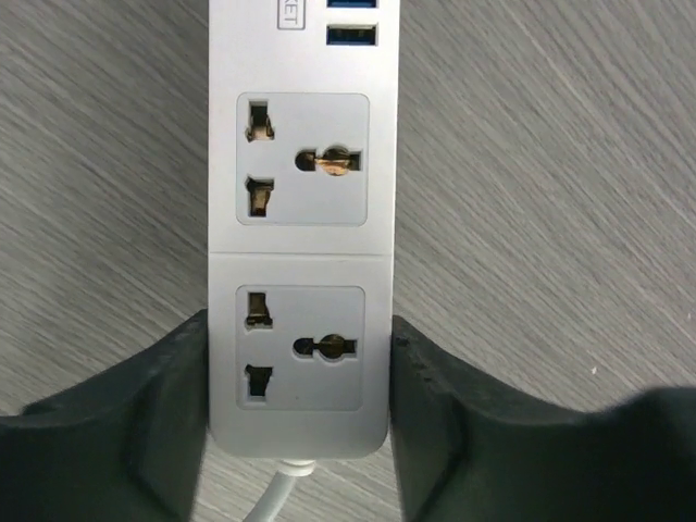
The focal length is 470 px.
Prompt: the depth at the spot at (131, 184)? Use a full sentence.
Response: Relative to the camera, the spot at (131, 184) sits at a depth of 5.9 inches.

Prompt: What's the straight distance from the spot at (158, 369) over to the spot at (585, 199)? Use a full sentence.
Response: From the spot at (158, 369) to the spot at (585, 199) it is 7.2 inches.

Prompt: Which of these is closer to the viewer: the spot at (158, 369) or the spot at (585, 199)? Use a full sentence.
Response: When the spot at (158, 369) and the spot at (585, 199) are compared by distance to the camera, the closer is the spot at (158, 369).

